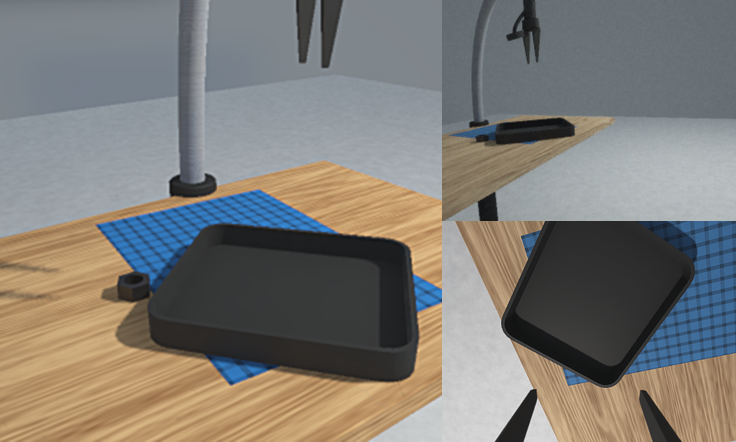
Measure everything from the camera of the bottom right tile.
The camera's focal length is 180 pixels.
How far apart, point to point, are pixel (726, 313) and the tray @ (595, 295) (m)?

0.257

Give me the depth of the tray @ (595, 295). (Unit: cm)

35.3

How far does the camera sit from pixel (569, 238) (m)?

0.326

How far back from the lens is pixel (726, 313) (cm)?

35.6

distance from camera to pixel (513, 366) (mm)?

1173

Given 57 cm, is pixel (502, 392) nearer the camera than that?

no

